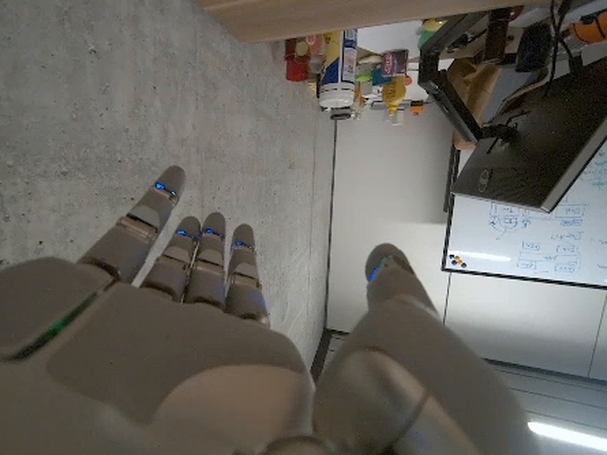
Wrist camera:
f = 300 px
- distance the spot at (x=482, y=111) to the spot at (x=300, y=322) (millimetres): 1303
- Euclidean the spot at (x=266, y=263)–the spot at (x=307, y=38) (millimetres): 637
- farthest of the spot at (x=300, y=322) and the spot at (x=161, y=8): spot at (x=300, y=322)
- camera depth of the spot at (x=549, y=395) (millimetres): 2085
